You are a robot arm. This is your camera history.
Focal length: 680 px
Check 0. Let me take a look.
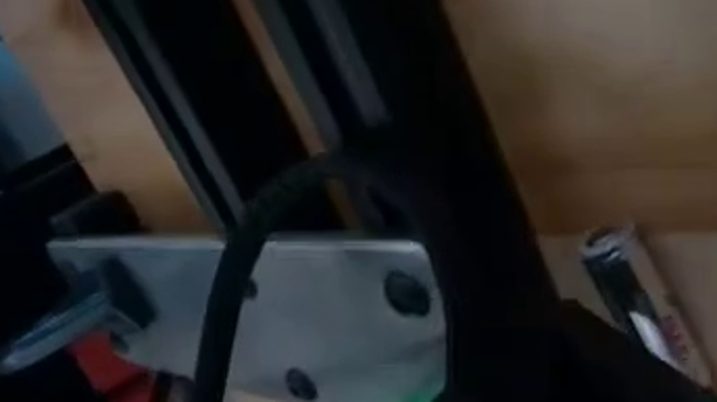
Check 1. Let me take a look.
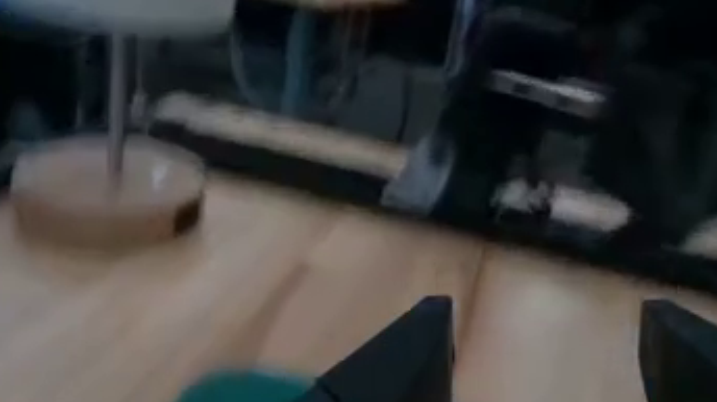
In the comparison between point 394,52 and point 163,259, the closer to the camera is point 163,259.
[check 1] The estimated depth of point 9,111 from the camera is 241.6 cm.
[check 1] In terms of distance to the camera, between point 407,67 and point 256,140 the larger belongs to point 407,67.
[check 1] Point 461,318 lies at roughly 51.8 cm from the camera.
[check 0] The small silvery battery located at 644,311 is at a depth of 10.8 cm.
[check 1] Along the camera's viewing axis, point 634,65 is 26.8 cm out.
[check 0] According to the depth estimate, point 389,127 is 10.8 cm from the camera.
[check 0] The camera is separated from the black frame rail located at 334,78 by 11.1 cm.
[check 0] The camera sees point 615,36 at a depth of 9.1 cm.
